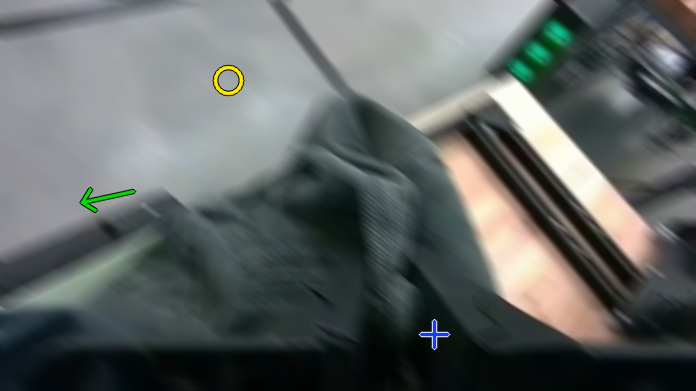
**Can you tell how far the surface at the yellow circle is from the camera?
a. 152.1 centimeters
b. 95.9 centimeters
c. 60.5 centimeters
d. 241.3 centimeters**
a

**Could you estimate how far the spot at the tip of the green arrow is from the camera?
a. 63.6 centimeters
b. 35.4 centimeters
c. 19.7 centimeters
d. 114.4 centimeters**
d

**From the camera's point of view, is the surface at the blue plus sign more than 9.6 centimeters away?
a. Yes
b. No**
b

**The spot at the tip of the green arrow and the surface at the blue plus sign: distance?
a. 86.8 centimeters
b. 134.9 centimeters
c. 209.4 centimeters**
b

